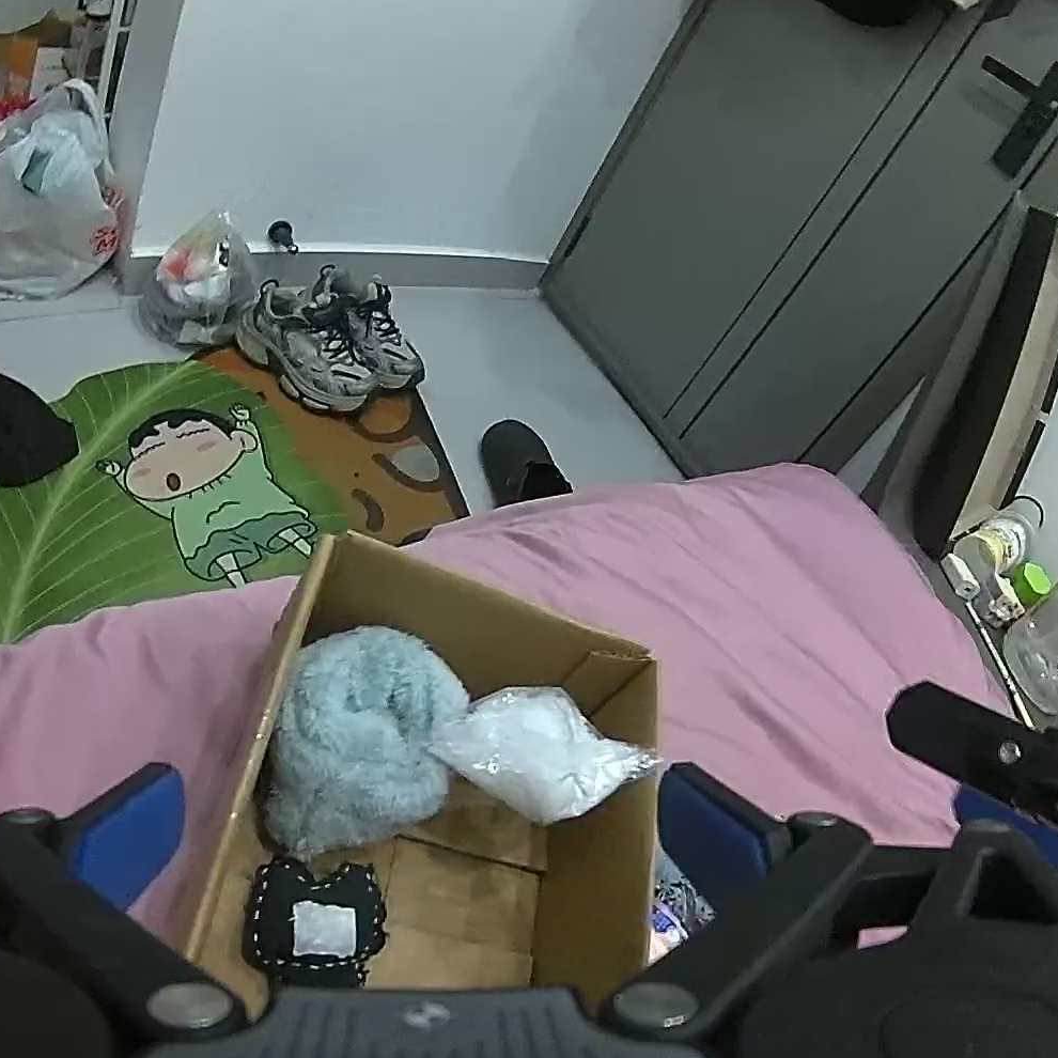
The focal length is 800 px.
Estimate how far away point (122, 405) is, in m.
1.01
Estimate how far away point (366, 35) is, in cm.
96.9
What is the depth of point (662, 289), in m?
1.38
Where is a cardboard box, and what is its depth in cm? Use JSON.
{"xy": [488, 896], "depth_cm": 33.1}
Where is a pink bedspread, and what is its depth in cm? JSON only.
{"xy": [786, 620], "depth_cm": 50.8}
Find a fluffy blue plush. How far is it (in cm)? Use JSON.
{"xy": [358, 775], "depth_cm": 28.4}
